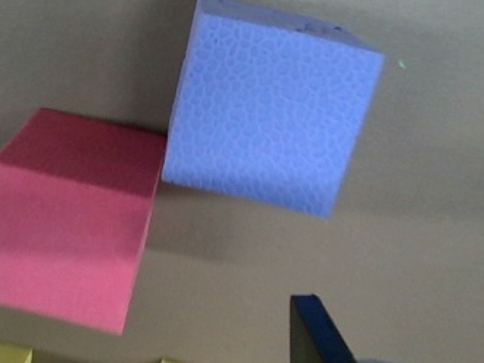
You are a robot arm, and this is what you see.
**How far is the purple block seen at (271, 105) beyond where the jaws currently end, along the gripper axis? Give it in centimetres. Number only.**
2.4

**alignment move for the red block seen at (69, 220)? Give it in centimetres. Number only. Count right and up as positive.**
-2.2, +1.2

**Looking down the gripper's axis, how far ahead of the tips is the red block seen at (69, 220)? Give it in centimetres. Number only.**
4.0

